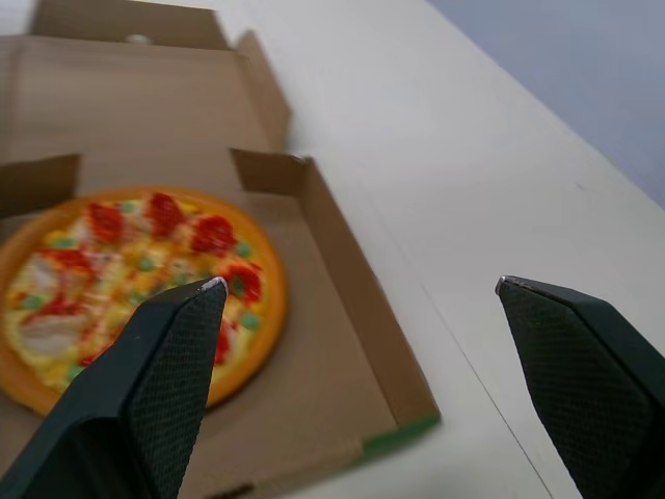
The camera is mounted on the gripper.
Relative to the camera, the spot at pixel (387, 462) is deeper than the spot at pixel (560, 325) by 0.152 m.
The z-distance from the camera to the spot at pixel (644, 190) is 0.522 m.
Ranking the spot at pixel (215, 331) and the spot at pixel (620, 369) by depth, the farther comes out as the spot at pixel (215, 331).
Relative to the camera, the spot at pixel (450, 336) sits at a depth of 0.296 m.
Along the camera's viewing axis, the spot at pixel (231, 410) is 0.231 m out.
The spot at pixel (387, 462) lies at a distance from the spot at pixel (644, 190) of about 0.512 m.
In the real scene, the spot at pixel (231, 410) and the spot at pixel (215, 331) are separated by 0.156 m, point to point.
